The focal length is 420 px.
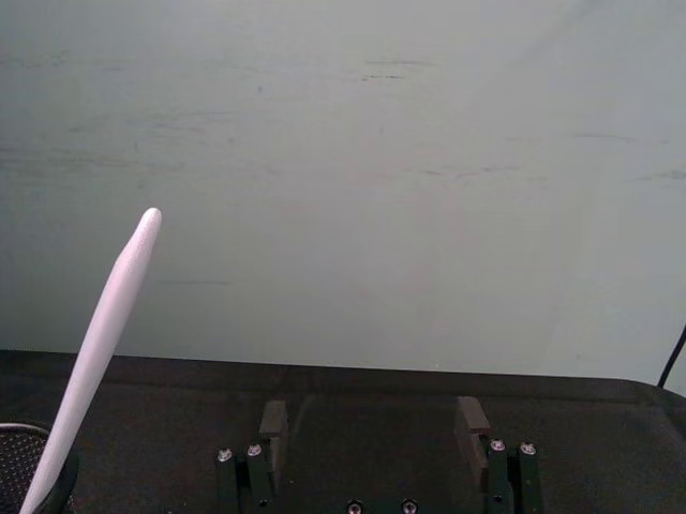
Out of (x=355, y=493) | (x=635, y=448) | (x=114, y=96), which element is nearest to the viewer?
(x=355, y=493)

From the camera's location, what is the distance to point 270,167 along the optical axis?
2.101ft

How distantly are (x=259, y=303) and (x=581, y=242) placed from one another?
526mm

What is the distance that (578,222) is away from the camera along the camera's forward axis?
2.106 feet

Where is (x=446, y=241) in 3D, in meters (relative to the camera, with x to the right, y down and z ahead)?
(0.163, -0.026, 0.662)

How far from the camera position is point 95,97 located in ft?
2.037

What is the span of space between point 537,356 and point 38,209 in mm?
873

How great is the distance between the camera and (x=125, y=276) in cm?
14.8

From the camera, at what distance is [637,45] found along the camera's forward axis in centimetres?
56.0

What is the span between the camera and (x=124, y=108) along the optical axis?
62.4 cm

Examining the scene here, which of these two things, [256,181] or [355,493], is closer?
[355,493]

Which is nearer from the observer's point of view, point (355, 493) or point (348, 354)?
point (355, 493)

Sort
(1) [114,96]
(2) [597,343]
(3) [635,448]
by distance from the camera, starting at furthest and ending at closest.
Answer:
(2) [597,343] → (1) [114,96] → (3) [635,448]

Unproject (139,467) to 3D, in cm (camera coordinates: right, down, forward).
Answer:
(-13.7, 14.2, 28.2)

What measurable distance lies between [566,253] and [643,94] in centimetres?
24.2

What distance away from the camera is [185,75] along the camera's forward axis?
1.977 ft

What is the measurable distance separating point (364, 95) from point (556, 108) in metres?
0.271

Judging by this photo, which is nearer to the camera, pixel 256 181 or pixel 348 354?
pixel 256 181

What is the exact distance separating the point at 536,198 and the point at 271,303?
17.81 inches

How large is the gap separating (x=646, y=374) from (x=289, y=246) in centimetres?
65.7

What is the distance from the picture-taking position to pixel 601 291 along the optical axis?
67.8cm

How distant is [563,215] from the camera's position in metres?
0.640

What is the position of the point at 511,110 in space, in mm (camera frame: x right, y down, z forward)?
(240, -209, 595)
